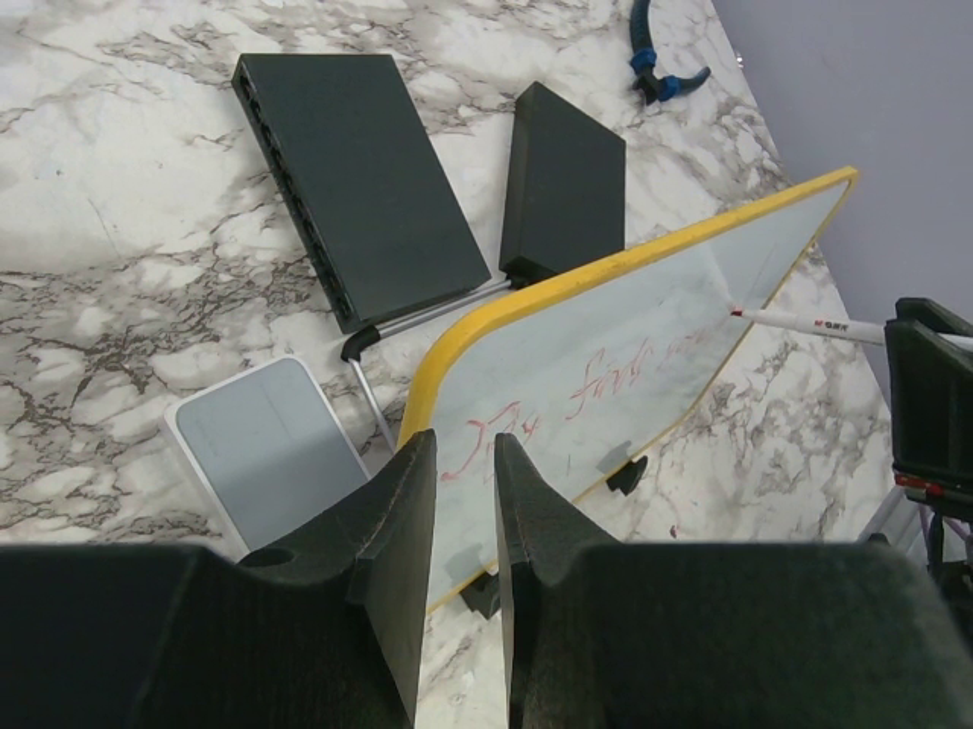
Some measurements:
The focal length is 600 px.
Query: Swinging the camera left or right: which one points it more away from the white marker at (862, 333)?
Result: left
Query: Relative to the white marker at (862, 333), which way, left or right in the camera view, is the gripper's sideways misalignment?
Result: left
